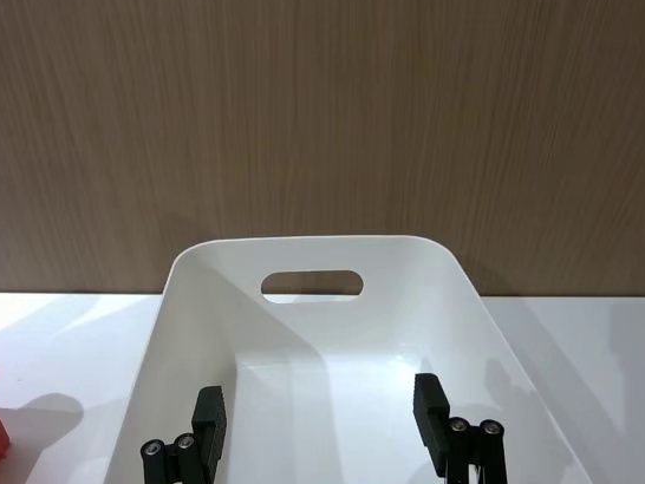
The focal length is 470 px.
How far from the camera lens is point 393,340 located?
14.97 inches

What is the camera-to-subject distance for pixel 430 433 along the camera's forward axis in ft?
0.470

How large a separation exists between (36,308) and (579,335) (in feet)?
1.678

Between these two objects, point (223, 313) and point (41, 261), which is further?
point (41, 261)

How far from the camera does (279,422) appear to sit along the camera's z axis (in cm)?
34.0

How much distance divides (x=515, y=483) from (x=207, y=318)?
22.4 cm

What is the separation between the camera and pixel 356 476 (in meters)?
0.307

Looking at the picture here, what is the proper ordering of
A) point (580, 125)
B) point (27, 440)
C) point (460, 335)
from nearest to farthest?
point (460, 335) → point (27, 440) → point (580, 125)

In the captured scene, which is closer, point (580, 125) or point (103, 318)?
point (580, 125)

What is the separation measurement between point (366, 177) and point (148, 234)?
0.207m

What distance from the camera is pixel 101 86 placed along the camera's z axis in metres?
0.356

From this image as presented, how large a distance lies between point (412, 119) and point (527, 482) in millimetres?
261

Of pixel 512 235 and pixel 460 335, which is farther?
pixel 512 235

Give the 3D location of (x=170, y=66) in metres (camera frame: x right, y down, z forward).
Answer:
(-0.115, -0.133, 0.349)

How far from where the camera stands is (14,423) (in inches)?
13.16

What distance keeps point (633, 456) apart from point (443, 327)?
0.157 metres

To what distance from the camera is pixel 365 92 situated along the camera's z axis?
0.359 meters

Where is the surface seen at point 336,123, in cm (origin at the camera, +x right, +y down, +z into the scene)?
(1.1, -9.5, 37.3)

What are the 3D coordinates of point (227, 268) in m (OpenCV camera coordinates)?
(-0.070, 0.020, 0.341)

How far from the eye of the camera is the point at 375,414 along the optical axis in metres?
0.345

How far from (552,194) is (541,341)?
13.1 cm

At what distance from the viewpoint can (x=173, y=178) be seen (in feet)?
1.305

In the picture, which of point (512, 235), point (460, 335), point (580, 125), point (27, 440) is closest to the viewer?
point (460, 335)
